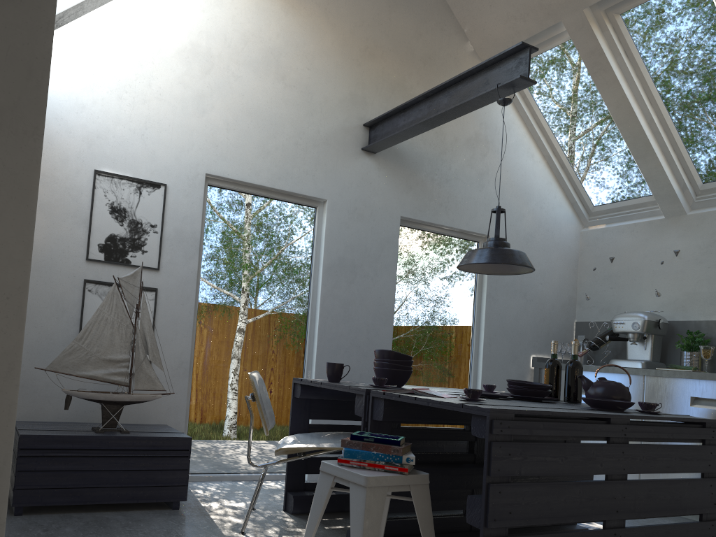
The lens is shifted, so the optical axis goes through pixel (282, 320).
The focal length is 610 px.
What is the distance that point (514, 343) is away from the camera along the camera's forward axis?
5.53 meters

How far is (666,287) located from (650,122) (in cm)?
137

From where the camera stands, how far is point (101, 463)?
10.7 ft

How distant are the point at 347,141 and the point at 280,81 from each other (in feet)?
2.26

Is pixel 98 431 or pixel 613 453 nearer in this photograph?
pixel 613 453

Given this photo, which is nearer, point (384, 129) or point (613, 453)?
point (613, 453)

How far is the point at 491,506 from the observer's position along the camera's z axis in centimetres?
224

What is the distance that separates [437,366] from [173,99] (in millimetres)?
2981

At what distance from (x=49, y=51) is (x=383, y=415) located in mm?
2007

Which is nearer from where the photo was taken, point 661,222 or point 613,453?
point 613,453

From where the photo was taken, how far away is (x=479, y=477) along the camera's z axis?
10.2 feet

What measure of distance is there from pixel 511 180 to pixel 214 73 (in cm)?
288

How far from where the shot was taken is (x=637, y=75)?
4705 mm

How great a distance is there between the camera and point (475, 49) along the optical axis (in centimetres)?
537

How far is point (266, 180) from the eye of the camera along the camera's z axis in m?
4.44

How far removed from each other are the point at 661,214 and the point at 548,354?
1.54 m

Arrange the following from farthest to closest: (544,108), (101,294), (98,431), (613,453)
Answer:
(544,108), (101,294), (98,431), (613,453)

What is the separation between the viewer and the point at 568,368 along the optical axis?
3.39 m

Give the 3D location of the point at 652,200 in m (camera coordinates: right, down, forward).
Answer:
(3.24, -1.05, 5.35)

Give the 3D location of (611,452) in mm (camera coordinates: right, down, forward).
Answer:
(1369, 552, 2555)

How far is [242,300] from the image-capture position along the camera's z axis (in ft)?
14.6

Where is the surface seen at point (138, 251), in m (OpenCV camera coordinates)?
(-0.94, -0.45, 4.00)

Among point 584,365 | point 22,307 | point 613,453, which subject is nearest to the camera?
point 22,307
